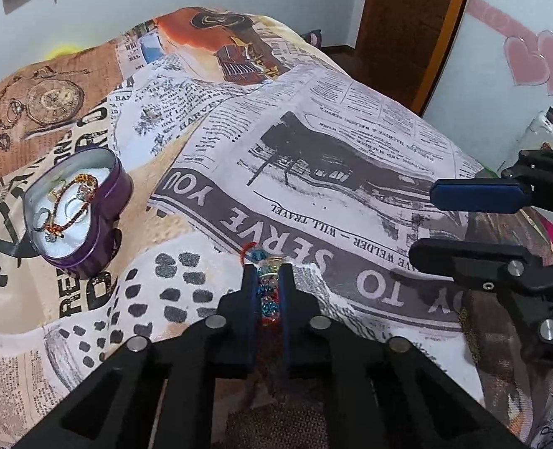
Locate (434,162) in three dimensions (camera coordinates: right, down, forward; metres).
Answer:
(0.159, -0.060, 0.217)

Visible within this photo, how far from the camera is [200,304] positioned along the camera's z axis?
0.381 feet

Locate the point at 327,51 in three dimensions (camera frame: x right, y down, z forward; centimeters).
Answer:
(43.1, -141.1, 173.7)

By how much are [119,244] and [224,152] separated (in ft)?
0.339

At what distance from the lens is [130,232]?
6.37 inches

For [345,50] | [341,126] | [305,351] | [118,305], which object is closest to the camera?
[305,351]

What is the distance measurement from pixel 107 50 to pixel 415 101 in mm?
1284

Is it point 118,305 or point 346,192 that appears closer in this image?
point 118,305

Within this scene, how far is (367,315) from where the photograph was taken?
112mm

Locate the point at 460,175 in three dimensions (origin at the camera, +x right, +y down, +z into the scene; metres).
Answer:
(0.181, -0.045, 0.201)

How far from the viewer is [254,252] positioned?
13.5 centimetres

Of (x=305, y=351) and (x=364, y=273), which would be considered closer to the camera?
(x=305, y=351)

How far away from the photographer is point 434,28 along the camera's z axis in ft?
3.366

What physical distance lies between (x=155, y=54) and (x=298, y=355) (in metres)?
0.644

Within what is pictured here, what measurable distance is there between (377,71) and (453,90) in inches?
40.35

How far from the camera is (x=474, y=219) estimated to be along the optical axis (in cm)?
16.2

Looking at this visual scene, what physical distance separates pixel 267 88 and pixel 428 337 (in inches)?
10.89

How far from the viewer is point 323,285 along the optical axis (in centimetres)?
12.3

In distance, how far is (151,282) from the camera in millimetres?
118

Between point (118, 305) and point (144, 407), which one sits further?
point (118, 305)

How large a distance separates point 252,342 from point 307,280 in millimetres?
55

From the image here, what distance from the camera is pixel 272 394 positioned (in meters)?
0.091

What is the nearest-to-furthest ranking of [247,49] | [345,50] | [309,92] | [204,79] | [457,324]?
[457,324], [309,92], [204,79], [247,49], [345,50]
